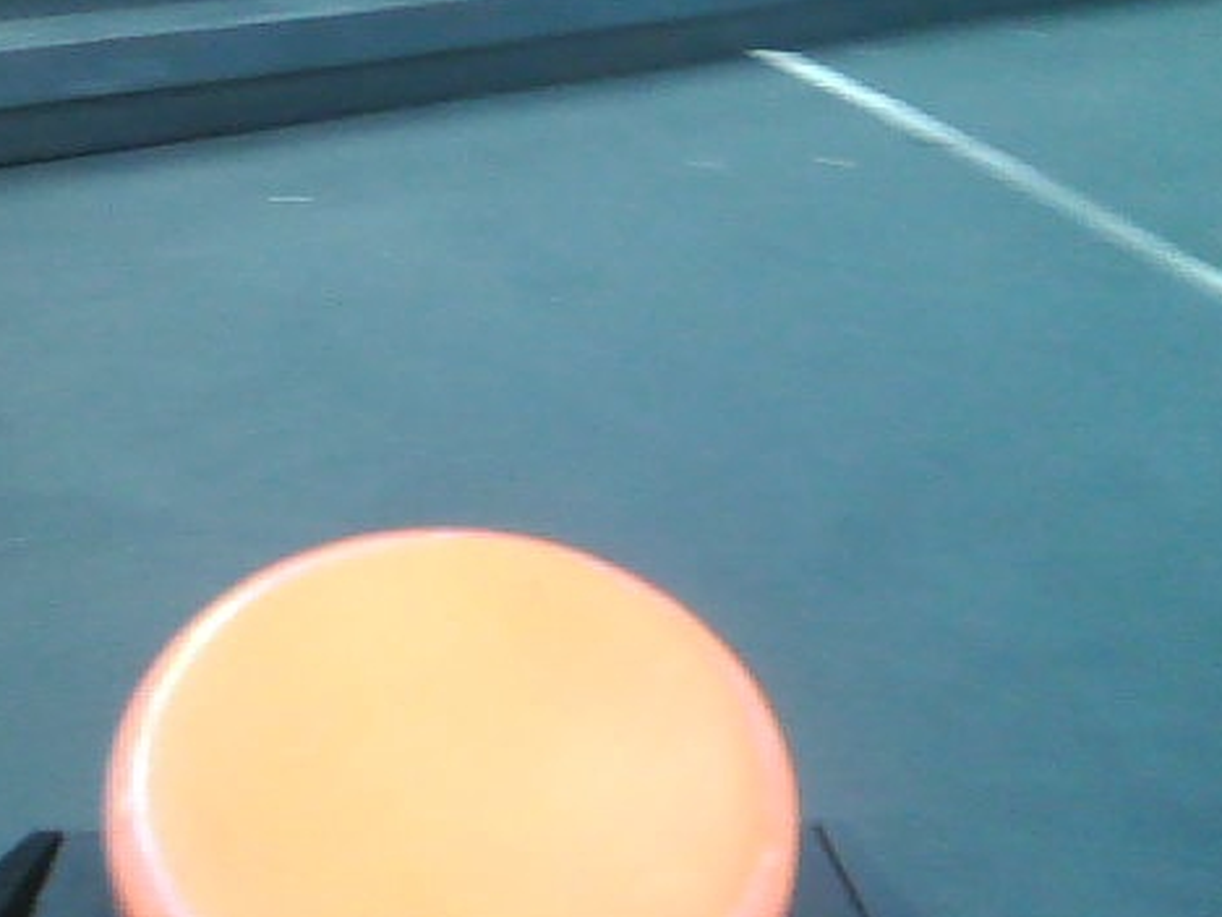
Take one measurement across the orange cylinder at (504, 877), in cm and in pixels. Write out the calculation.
Actual span ~ 4.5 cm
Edges: (113, 877), (795, 877)
Span in the image = 795 - 113 = 682 px
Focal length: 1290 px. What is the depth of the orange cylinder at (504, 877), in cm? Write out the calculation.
Distance = focal length * actual span / span in the image = 1290 * 4.5 / 682 = 8.5 cm
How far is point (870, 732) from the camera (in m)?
0.504
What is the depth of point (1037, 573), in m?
0.579
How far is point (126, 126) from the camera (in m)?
0.829
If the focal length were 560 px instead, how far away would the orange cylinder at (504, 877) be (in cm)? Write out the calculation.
Distance = focal length * actual span / span in the image = 560 * 4.5 / 682 = 3.7 cm
